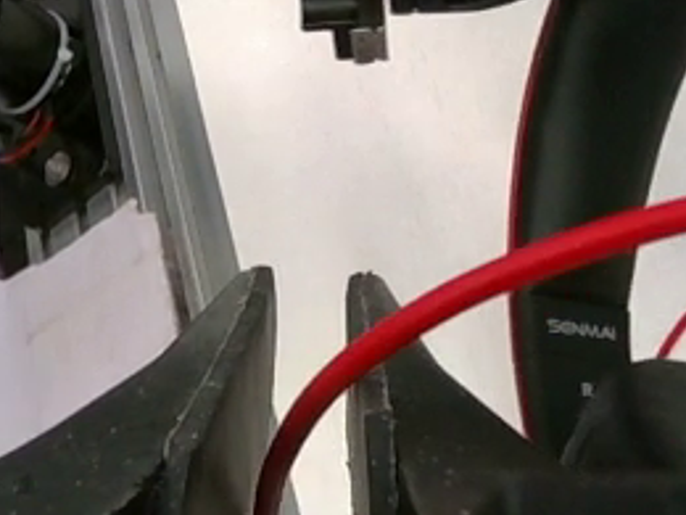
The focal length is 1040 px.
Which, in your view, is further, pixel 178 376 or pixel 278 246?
pixel 278 246

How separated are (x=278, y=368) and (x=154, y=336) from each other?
0.080 meters

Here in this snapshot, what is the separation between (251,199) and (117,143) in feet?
0.370

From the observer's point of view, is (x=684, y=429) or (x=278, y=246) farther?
(x=278, y=246)

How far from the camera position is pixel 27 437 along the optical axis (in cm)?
53.7

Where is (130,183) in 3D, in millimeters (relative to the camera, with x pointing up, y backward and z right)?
(40, -548, -112)

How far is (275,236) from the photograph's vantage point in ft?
1.550

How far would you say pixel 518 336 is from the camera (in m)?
0.229

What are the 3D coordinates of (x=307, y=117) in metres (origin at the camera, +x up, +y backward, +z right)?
(0.066, -0.483, -0.017)

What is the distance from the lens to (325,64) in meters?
0.485

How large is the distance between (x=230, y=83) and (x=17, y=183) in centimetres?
16.2

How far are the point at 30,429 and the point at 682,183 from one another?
13.75 inches

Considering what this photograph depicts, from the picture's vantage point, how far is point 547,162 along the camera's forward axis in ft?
0.749

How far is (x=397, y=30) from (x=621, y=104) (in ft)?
0.829

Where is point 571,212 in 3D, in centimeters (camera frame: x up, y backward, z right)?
(1.0, -23.0, 5.1)

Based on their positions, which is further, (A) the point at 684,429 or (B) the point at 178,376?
(A) the point at 684,429

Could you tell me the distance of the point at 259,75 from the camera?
0.510 m

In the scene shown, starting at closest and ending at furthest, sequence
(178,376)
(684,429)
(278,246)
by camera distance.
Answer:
(178,376), (684,429), (278,246)

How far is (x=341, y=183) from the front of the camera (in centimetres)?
45.8

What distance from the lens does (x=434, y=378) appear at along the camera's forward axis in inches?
4.08

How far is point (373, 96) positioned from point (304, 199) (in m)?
0.056

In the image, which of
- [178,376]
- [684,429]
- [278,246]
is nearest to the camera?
[178,376]

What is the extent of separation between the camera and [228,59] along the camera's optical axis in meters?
0.529
